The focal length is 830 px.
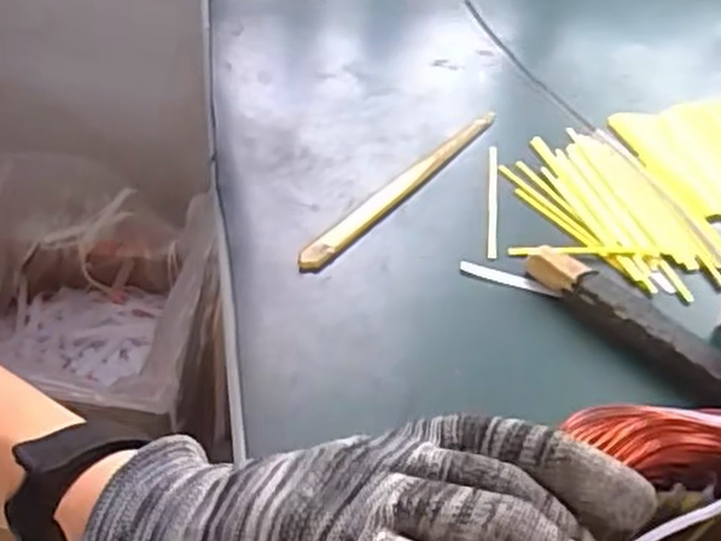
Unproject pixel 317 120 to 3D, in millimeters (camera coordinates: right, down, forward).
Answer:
(-33, -109, 602)

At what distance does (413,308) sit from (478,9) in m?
0.36

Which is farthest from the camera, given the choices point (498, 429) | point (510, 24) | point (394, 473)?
point (510, 24)

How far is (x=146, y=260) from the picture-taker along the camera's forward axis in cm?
110.7

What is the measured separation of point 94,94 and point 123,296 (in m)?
0.31

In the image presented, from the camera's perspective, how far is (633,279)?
0.54 metres

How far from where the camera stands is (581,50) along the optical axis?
0.72 metres

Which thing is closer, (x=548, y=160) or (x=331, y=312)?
(x=331, y=312)

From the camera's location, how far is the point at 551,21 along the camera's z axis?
74.0 cm

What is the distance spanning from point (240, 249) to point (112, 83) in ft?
2.58

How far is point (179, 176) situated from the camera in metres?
1.33

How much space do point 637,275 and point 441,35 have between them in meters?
0.28

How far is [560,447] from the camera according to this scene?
22.1cm

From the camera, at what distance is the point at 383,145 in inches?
23.58

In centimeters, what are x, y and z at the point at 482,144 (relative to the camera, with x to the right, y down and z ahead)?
(8.6, -9.0, 60.8)

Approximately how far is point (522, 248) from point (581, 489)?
0.34m

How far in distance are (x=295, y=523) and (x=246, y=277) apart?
312 mm

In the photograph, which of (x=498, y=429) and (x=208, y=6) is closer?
(x=498, y=429)

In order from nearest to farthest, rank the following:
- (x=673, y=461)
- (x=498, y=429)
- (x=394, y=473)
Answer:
(x=394, y=473) < (x=498, y=429) < (x=673, y=461)

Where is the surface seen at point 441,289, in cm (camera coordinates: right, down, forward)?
(4.8, 1.2, 51.2)

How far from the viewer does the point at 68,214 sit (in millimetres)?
1129

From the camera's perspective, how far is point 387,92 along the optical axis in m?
0.64

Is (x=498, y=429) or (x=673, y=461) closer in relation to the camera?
(x=498, y=429)
